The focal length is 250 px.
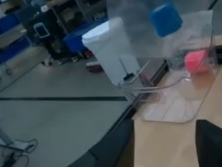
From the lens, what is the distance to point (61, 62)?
4.50 meters

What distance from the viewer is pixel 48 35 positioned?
4.05 metres

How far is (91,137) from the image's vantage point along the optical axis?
2.09 meters

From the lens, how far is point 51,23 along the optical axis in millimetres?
3902

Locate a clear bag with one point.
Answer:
(160,3)

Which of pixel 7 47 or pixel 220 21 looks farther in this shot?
pixel 7 47

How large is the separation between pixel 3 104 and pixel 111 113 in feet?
7.83

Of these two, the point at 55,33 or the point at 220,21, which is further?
the point at 55,33

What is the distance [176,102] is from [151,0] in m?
0.24

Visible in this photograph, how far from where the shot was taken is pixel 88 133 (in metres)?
2.15

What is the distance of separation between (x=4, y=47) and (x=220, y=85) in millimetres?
5401

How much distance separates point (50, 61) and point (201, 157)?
478.7 cm

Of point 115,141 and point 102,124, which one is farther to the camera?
point 102,124

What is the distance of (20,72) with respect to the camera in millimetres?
5122

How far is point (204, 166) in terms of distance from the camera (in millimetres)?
89

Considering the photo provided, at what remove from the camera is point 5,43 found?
5.47 meters

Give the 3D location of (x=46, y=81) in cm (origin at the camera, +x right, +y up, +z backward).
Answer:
(-98.4, 2.1, -400.0)

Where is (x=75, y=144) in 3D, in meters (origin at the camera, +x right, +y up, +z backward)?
(-0.290, -0.513, -2.115)
